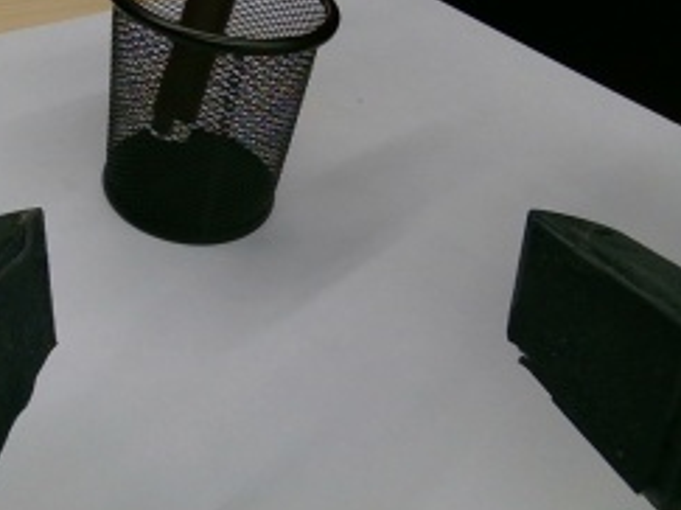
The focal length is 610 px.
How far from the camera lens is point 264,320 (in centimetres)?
24.6

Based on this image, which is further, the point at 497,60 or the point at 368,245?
the point at 497,60

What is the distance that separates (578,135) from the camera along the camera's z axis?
0.444 m

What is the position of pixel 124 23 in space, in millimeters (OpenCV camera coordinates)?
(-78, -84, 209)

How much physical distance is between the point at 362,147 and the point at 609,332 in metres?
0.281

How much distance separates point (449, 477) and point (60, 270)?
0.166m

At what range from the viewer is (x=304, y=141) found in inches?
13.63

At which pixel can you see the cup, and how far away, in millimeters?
[219,105], 218 millimeters

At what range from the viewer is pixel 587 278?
0.302 feet

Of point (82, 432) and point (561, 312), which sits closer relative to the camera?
point (561, 312)

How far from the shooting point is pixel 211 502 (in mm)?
188

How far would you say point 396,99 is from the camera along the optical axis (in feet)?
1.351

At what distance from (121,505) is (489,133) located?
0.324 meters

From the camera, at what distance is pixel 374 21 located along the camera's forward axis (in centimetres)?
49.7

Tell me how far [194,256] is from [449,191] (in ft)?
0.515

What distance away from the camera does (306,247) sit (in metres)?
0.284

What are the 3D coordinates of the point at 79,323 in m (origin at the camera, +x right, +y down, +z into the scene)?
(-0.098, 0.026, 0.217)

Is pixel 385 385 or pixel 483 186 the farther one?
pixel 483 186
